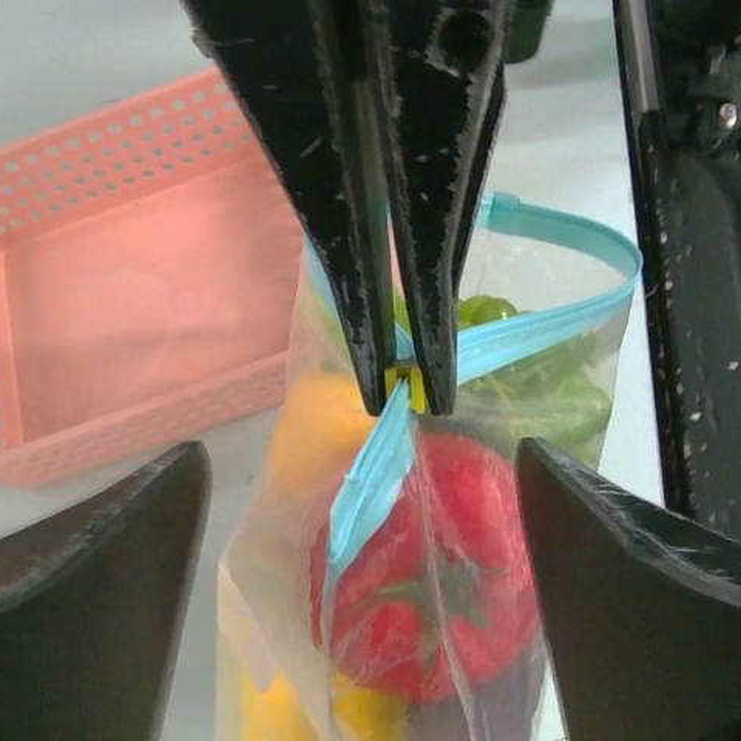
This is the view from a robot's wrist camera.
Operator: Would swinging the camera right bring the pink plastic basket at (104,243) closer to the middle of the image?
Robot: no
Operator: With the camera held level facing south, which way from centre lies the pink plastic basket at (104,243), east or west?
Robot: east
